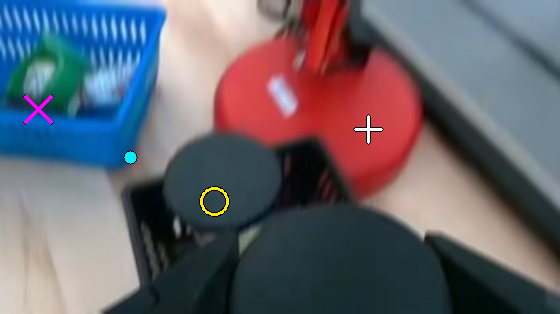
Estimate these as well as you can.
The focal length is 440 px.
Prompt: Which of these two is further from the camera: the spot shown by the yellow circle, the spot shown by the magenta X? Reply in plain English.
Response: My answer is the spot shown by the magenta X.

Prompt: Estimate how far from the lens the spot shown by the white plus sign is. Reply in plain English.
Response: About 28.9 centimetres from the camera.

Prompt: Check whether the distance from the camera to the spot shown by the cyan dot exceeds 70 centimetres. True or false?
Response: false

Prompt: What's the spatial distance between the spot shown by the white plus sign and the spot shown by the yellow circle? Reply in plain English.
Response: I get 15.4 centimetres.

